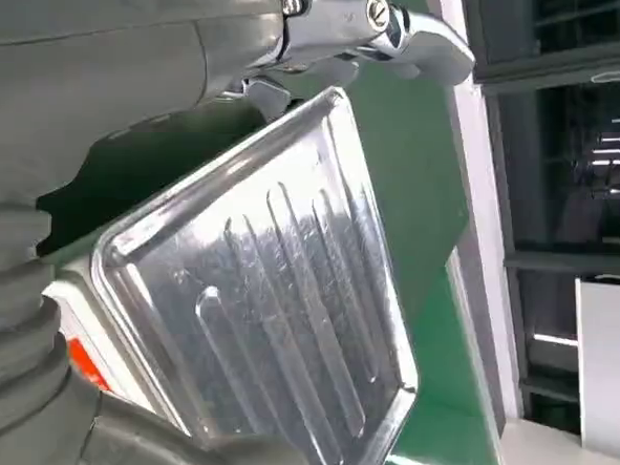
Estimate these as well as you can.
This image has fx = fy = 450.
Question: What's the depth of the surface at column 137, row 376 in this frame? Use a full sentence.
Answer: From the look of it, the surface at column 137, row 376 is 22.1 cm from the camera.

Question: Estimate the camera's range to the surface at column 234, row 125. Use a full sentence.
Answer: The depth of the surface at column 234, row 125 is 36.2 cm.

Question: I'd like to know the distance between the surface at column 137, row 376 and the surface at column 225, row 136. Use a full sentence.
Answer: From the surface at column 137, row 376 to the surface at column 225, row 136 it is 19.9 cm.

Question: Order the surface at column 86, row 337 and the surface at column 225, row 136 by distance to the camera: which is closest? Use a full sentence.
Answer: Out of the surface at column 86, row 337 and the surface at column 225, row 136, closest to the camera is the surface at column 86, row 337.

